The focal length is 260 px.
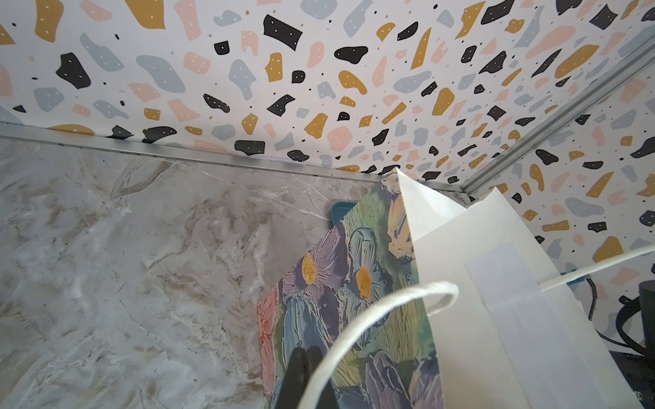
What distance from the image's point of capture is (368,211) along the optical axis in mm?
166

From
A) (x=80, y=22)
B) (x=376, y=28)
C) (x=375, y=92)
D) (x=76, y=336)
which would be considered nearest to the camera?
(x=76, y=336)

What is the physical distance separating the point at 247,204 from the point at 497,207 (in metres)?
0.332

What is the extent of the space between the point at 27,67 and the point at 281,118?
32.1cm

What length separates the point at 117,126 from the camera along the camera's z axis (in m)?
0.374

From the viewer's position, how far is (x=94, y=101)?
0.335 m

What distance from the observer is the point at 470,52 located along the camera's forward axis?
1.518 ft

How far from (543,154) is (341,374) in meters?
0.791

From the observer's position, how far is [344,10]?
0.351 meters

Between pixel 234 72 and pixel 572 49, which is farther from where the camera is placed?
pixel 572 49

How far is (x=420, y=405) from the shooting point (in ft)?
0.341

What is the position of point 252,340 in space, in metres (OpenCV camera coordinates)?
(-0.094, 0.159, 0.315)

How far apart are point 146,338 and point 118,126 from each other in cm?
29.5

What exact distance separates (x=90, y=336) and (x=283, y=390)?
0.970 feet

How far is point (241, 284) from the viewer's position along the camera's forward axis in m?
0.344

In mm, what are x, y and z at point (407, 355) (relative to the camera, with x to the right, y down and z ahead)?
(34, 60, 114)

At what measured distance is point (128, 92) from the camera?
0.342m

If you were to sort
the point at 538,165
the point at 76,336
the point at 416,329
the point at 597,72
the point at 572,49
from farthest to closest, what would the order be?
the point at 538,165 > the point at 597,72 > the point at 572,49 > the point at 76,336 > the point at 416,329

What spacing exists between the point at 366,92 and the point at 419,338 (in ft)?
1.398

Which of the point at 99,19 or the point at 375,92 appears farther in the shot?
the point at 375,92

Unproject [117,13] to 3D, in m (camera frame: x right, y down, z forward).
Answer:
(-0.231, -0.196, 0.276)

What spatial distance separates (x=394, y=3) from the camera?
0.365m
